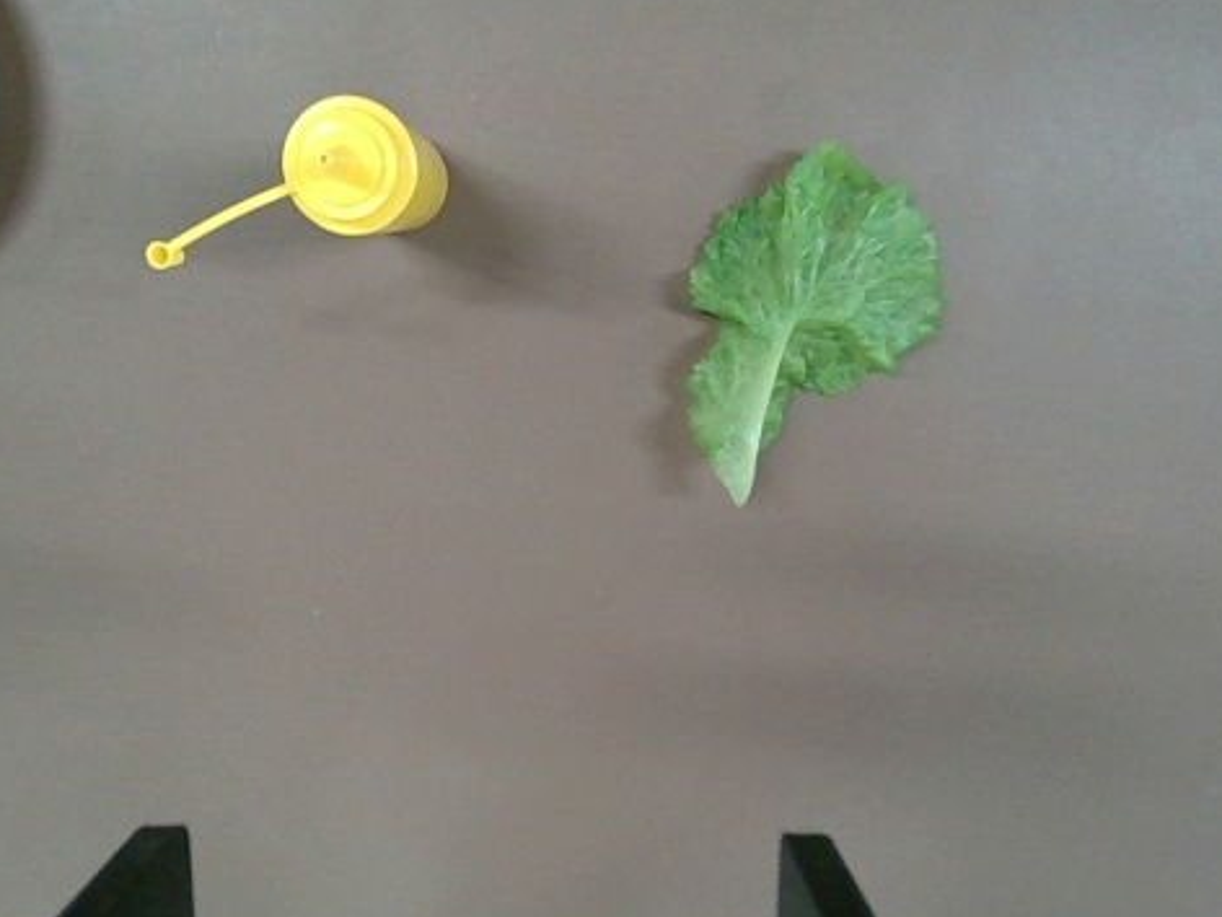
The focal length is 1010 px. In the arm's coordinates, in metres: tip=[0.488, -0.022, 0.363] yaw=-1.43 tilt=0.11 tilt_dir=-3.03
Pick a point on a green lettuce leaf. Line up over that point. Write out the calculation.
Green lettuce leaf: pixel (816, 273)
Spot straight below the gripper: (534, 450)
Gap right in the image ≈ 0.139 m
Gap up in the image ≈ 0.089 m
Image right, in the arm's axes = (cos(yaw), sin(yaw)) = (cos(-1.43), sin(-1.43)) = (0.140, -0.990)
Image up, in the arm's axes = (-sin(yaw), cos(yaw)) = (0.990, 0.140)
Move = gap right · image right + gap up · image up = 0.139 · (0.140, -0.990) + 0.089 · (0.990, 0.140) = (0.108, -0.125) m
New position = tip + move = (0.488, -0.022) + (0.108, -0.125) = (0.596, -0.147) m
Distance to move = √(0.108² + (-0.125)²) = 0.165 m
Lined up before moving (within 0.02 m)? 0.165 ≥ 0.02, so no
